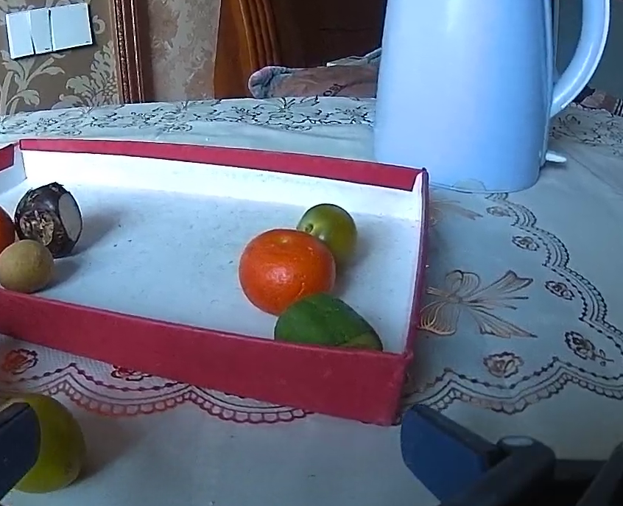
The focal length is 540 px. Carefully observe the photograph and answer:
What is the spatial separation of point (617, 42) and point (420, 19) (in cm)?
338.5

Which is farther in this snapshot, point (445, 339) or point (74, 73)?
point (74, 73)

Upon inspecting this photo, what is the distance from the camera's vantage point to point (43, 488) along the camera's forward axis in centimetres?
15.0

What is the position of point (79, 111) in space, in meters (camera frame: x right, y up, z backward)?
(-0.281, 0.179, -0.621)

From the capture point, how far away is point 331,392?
0.627 ft

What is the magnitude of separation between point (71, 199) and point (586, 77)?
0.419m

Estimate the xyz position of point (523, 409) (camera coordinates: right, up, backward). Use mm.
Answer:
(86, -60, -201)

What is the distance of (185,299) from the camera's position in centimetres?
26.2

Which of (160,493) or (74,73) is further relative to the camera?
(74,73)

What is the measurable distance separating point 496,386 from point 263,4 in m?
1.195

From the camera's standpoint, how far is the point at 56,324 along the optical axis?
0.677 ft

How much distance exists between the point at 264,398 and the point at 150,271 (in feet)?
0.375

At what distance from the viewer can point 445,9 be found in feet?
1.246

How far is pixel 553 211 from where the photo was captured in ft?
1.257

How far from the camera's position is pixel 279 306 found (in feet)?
0.785

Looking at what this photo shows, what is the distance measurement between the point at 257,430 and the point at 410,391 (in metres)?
0.063

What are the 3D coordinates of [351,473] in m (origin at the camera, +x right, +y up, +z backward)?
(0.015, -0.074, -0.175)

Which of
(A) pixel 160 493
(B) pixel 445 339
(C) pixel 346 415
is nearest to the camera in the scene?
(A) pixel 160 493

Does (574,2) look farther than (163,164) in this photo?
Yes

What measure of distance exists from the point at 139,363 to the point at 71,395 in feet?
0.102

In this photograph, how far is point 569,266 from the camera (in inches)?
12.17

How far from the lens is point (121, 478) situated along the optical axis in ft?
0.544

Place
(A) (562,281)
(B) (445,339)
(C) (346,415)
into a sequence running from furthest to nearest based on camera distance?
(A) (562,281) > (B) (445,339) > (C) (346,415)
